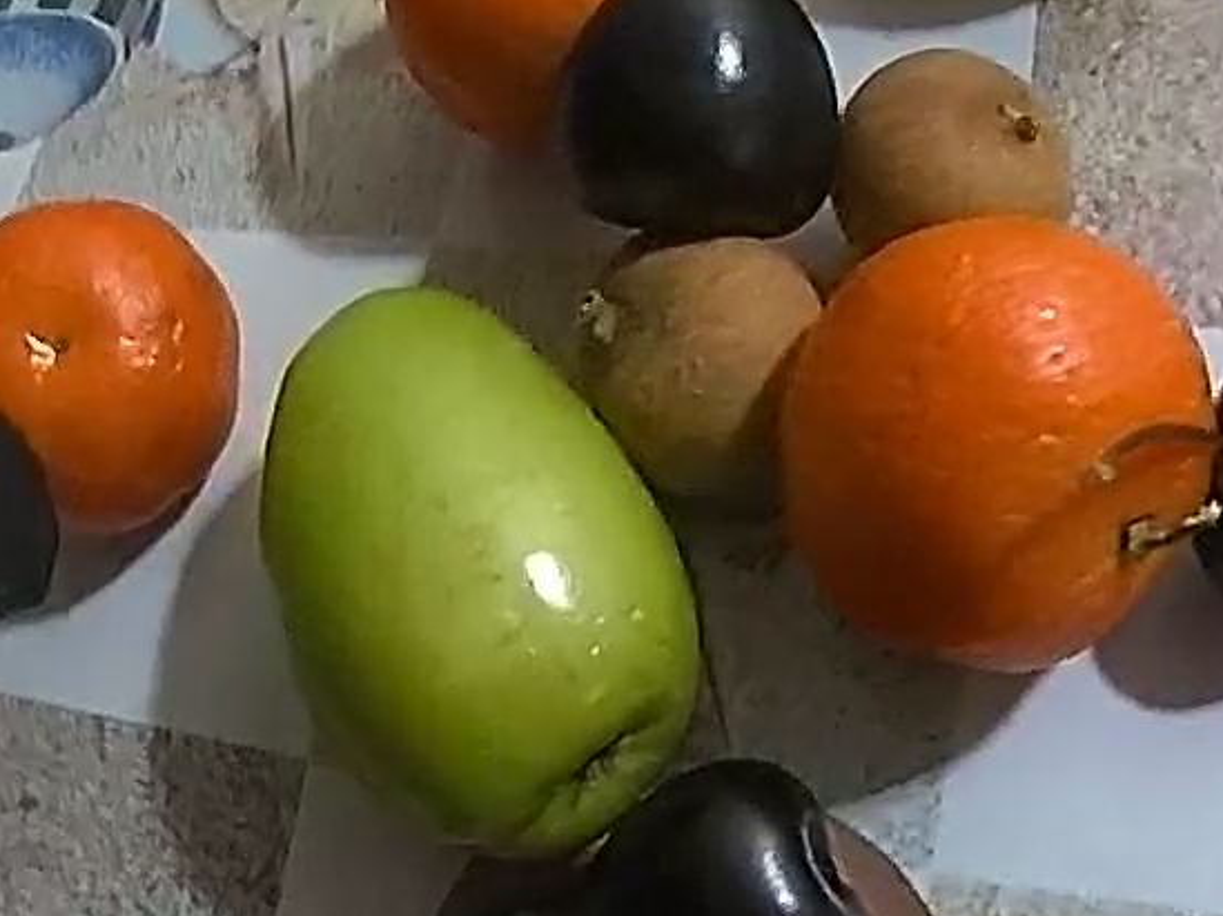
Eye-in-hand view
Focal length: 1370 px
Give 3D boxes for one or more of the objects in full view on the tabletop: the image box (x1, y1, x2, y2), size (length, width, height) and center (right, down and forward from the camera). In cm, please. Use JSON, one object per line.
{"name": "orange citrus fruit", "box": [780, 216, 1216, 671], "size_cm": [3.6, 3.4, 3.6], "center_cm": [3.4, 0.2, 12.1]}

